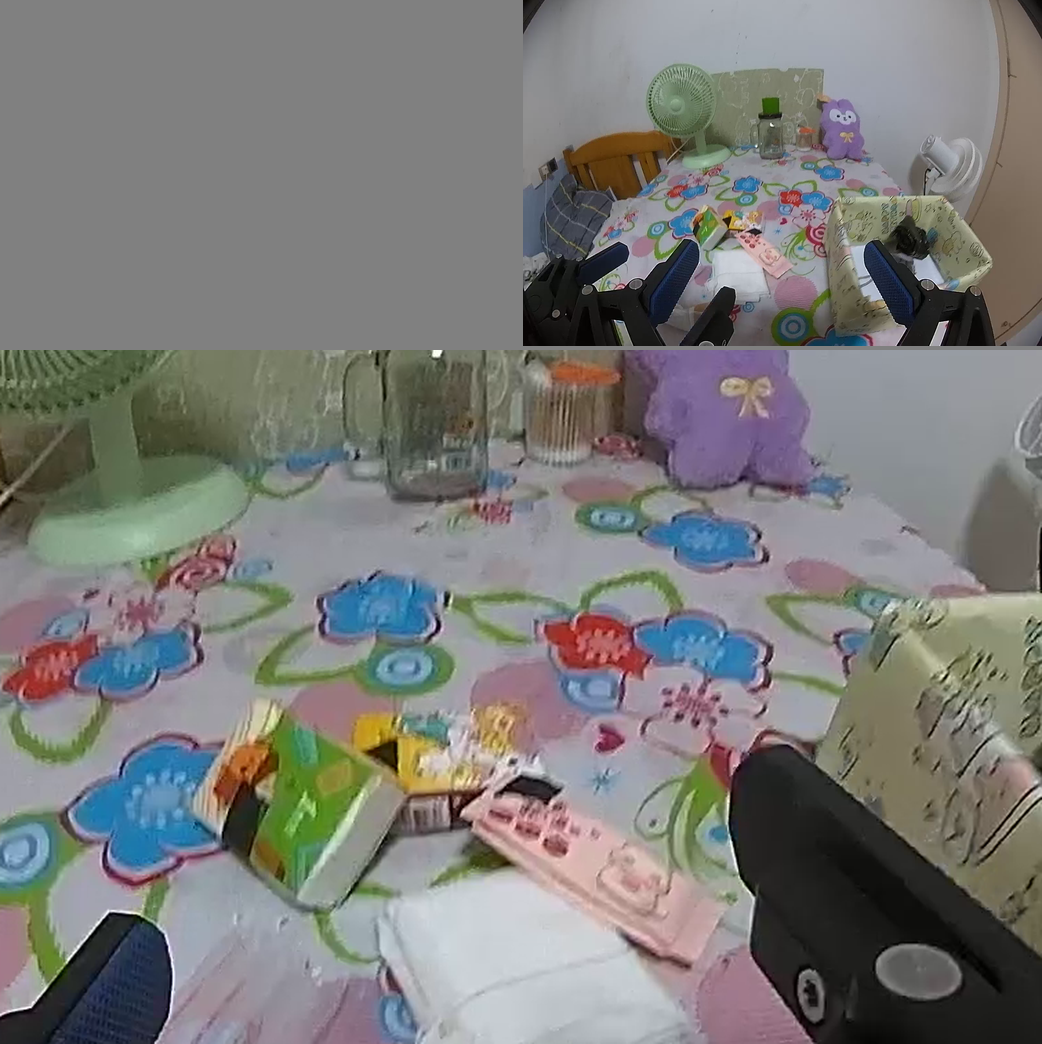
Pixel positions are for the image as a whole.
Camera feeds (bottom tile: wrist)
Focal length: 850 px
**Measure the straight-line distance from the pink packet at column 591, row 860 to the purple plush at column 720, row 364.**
45.5 centimetres.

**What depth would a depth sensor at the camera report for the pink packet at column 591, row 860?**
27.5 centimetres.

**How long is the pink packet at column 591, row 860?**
9.2 centimetres.

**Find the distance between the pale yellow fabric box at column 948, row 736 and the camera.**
22.2 centimetres.

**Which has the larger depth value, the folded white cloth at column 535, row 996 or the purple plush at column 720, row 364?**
The purple plush.

